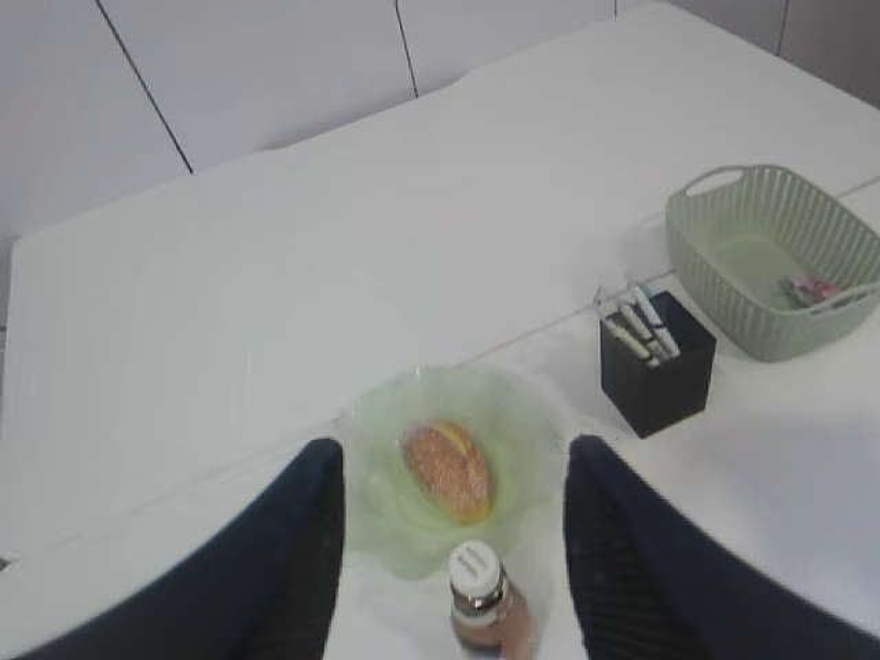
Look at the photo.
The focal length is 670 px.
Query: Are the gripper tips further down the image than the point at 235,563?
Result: no
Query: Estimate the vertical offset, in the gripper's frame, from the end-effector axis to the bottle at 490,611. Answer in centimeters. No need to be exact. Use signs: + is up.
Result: -27
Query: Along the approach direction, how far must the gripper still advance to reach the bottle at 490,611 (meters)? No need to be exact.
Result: 0.24
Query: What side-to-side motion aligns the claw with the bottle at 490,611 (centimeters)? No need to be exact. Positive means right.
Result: 3
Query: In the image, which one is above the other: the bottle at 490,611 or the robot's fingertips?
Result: the robot's fingertips
